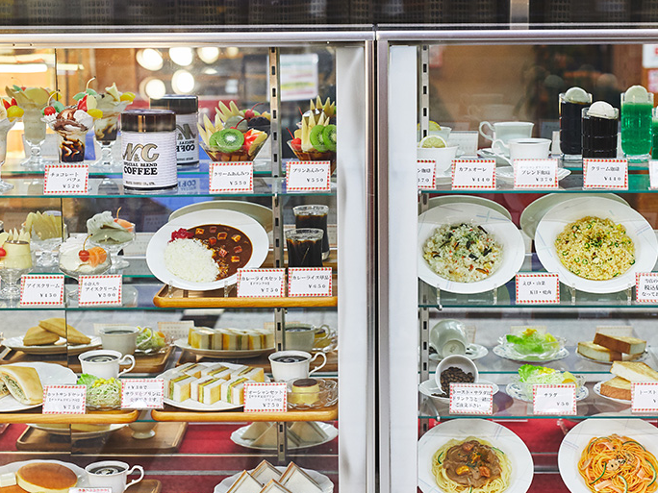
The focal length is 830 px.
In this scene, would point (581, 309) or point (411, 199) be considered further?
point (581, 309)

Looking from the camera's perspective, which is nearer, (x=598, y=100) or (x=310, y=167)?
(x=310, y=167)

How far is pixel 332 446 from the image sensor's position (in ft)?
9.85

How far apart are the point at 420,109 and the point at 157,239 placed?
95 cm

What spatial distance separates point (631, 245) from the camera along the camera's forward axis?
265 centimetres

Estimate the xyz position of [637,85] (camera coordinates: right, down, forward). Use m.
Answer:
(1.08, -0.57, 2.88)

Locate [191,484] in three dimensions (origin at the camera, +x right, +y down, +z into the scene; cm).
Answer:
(-48, 83, 289)

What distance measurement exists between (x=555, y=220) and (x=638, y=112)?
43 centimetres

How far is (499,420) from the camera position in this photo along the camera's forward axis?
9.17 ft

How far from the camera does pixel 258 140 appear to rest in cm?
264

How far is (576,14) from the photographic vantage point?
2959 millimetres

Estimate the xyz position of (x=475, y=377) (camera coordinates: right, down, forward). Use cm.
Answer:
(49, 43, 273)

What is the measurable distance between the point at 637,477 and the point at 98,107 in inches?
84.0

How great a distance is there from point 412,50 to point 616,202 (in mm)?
890

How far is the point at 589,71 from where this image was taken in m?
2.96

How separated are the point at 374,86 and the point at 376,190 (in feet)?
0.99

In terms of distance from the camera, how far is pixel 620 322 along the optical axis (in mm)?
3049

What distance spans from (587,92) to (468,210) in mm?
623

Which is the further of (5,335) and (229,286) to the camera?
(5,335)

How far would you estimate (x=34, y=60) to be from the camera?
2.91 metres

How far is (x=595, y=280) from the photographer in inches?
103
